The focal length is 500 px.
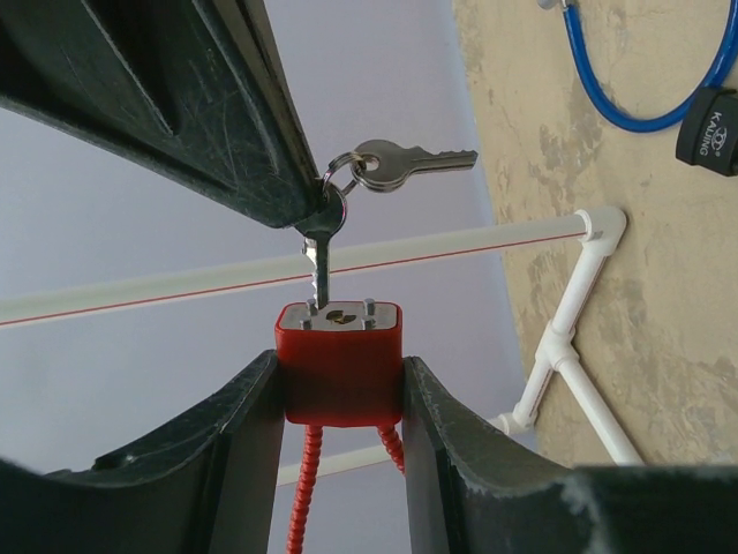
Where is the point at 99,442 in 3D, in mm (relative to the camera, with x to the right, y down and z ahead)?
(-377, 231, 687)

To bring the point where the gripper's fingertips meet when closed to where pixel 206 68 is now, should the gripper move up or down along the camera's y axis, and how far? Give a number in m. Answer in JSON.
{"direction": "up", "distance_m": 0.069}

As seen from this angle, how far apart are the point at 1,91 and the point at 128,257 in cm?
67.3

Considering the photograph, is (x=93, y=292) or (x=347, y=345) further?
(x=93, y=292)

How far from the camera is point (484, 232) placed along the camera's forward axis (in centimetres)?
46.9

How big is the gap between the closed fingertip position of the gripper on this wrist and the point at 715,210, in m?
0.39

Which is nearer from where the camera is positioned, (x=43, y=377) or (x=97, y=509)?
(x=97, y=509)

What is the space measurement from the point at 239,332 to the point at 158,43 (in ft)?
2.17

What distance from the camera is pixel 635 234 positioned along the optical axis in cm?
48.7

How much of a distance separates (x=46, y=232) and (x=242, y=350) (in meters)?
0.33

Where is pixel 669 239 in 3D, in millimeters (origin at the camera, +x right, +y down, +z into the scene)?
(273, -34, 447)

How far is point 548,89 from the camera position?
1.964 feet

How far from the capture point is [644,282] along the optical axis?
1.589 ft

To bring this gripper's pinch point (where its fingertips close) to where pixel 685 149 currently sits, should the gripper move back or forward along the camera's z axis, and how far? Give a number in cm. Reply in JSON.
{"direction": "forward", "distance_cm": 23.4}

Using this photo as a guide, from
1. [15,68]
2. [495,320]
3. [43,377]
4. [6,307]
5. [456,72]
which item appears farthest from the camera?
[456,72]

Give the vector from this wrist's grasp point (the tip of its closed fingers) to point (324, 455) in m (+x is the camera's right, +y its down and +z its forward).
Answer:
(-0.058, 0.236, 0.578)

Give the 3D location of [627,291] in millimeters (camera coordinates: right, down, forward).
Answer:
(267, 15, 508)

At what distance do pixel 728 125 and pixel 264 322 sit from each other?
59.7 cm

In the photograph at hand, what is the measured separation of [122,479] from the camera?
57mm

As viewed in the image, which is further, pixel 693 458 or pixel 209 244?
pixel 209 244

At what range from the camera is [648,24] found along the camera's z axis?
43.6 cm

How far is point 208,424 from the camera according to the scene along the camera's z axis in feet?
0.29

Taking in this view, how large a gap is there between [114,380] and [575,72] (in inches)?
28.07

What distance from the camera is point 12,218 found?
0.70m

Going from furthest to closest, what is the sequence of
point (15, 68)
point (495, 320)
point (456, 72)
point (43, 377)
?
1. point (456, 72)
2. point (495, 320)
3. point (43, 377)
4. point (15, 68)

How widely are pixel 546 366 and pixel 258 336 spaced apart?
16.06 inches

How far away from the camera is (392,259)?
44.8cm
